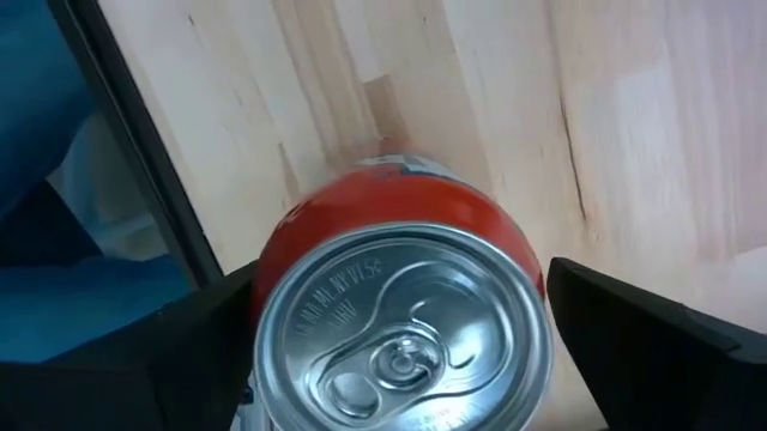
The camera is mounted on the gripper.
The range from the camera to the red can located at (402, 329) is 3.0 inches.
